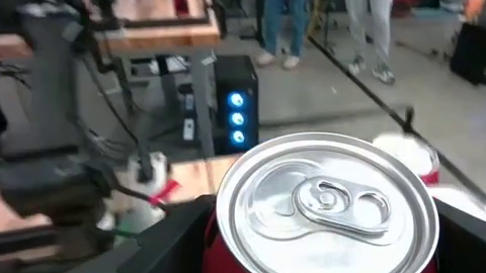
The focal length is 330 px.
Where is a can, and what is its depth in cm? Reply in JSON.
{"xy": [319, 264], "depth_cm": 7.1}
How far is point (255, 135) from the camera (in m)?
1.906
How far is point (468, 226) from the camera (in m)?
0.080
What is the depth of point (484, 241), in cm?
7.2
